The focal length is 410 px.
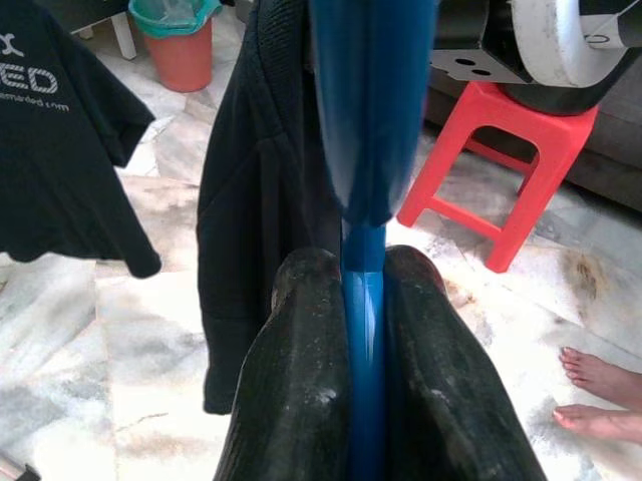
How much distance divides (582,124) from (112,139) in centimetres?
91.3

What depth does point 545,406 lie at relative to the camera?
3.085 feet

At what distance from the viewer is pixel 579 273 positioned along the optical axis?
3.925 ft

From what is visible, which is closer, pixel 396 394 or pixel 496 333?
pixel 396 394

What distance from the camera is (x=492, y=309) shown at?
1080mm

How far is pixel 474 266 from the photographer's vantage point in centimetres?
115.6

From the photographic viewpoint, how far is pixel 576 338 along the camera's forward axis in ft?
3.49

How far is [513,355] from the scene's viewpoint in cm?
100.7

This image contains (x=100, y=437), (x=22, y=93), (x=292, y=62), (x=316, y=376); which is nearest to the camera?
(x=316, y=376)

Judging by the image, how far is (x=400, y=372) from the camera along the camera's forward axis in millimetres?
63

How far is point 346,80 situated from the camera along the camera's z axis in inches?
2.51

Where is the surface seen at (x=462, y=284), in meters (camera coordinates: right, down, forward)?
(0.379, 0.123, 1.115)

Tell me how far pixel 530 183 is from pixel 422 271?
1023 mm

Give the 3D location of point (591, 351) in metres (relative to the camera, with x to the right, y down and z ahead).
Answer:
(0.690, 0.290, 1.047)

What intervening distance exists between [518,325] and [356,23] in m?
1.15

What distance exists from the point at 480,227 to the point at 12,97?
1010mm

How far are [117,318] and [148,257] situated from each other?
0.24 meters

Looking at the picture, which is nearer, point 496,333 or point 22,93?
point 22,93

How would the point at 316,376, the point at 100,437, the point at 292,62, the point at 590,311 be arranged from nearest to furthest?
the point at 316,376 < the point at 292,62 < the point at 100,437 < the point at 590,311

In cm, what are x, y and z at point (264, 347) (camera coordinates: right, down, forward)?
(-0.9, 1.7, 6.4)

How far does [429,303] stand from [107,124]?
2.149 feet

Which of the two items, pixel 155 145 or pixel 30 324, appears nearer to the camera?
pixel 30 324

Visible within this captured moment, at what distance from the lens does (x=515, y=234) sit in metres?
1.05
